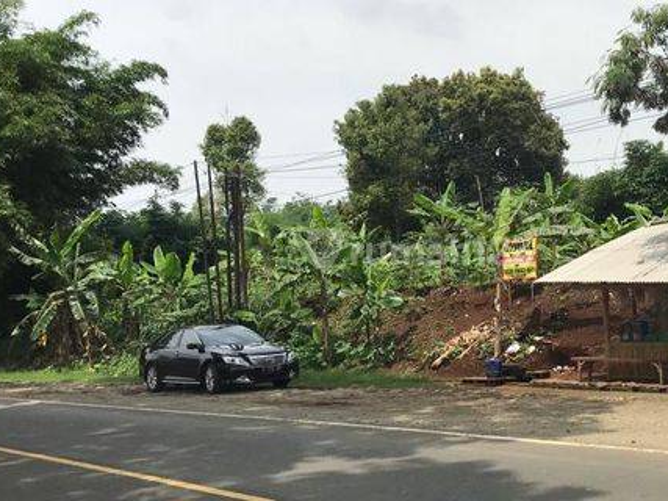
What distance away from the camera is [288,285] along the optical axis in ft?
80.0

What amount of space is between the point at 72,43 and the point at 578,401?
24.9 meters

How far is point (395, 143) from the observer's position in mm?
44567

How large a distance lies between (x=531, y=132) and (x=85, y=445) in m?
40.4

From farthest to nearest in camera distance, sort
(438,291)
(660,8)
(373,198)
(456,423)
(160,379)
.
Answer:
(373,198), (438,291), (160,379), (660,8), (456,423)

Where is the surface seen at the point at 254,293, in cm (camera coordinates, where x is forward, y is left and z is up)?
(2816, 247, -135)

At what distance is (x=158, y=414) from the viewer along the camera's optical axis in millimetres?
15297

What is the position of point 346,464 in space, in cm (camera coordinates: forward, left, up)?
(918, -13, -220)

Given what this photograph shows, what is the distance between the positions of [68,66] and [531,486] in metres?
29.7

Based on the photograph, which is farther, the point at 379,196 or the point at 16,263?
the point at 379,196

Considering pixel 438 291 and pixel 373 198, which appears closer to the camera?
pixel 438 291

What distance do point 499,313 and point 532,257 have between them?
1.62 m

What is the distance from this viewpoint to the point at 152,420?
14283 mm

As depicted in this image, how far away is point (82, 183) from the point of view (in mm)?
34694

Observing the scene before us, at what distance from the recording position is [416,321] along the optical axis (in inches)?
941

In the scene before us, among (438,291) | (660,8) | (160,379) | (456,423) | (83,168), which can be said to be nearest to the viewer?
(456,423)

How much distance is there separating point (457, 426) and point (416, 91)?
3980cm

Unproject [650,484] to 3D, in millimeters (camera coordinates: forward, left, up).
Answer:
(7316, -2671, -1983)

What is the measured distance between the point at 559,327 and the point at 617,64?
6.79m

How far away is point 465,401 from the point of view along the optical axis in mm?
15738

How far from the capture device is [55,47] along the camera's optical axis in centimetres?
3240

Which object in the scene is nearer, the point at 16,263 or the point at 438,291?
the point at 438,291

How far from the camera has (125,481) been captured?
8.91 meters
